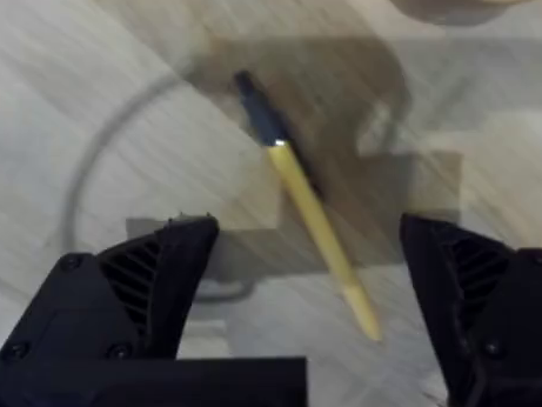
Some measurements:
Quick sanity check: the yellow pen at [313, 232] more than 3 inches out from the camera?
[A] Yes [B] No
A
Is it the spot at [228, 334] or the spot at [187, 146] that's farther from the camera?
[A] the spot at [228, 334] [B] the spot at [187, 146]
A
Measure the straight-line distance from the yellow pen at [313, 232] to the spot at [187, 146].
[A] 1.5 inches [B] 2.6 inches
B
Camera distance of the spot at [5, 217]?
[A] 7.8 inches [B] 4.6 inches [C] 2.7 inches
A
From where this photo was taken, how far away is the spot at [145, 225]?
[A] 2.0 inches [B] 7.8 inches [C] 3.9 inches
B
